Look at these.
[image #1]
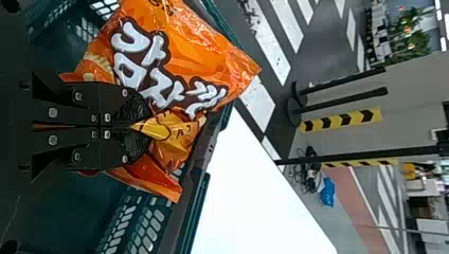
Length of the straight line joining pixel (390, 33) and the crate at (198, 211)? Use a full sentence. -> The distance from pixel (390, 33) to the crate at (198, 211) is 10.28 metres.
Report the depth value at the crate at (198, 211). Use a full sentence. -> Judging by eye, the crate at (198, 211) is 0.22 metres from the camera.
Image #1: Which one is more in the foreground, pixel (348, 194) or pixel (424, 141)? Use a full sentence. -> Of pixel (348, 194) and pixel (424, 141), the one in front from the camera's view is pixel (424, 141).
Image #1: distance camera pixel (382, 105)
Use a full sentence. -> The range from the camera to pixel (382, 105) is 2.12 metres.
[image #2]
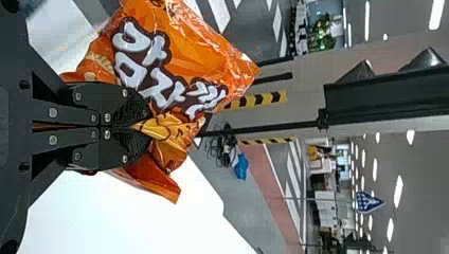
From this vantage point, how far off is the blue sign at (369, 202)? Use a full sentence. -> The scene depth at the blue sign at (369, 202) is 4.44 metres.
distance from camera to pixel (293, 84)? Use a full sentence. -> The distance from the camera to pixel (293, 84) is 2.47 metres.
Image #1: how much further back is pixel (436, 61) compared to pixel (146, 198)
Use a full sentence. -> The extra depth of pixel (436, 61) over pixel (146, 198) is 1.91 metres.
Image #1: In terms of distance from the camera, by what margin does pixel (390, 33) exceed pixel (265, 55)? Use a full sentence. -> Relative to the camera, pixel (390, 33) is deeper than pixel (265, 55) by 5.69 metres.
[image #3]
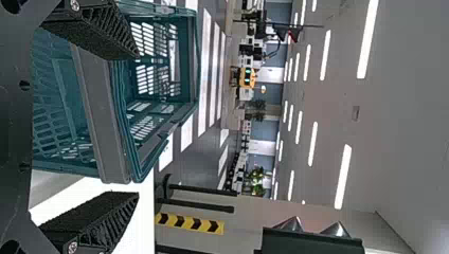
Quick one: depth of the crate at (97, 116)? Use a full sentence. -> Relative to the camera, the crate at (97, 116) sits at a depth of 0.23 metres.
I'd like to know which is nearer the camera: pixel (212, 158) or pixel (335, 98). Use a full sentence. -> Of pixel (212, 158) and pixel (335, 98), the shallower in depth is pixel (335, 98).
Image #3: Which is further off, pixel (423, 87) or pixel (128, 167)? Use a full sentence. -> Of pixel (423, 87) and pixel (128, 167), the one sitting further away is pixel (423, 87).
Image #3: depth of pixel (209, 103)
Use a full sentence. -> Measured from the camera, pixel (209, 103) is 4.81 metres away.
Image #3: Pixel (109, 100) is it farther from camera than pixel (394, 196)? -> Nope
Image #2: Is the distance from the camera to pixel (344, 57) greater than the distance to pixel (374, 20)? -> Nope
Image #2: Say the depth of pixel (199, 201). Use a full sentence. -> Judging by eye, pixel (199, 201) is 0.80 metres from the camera.
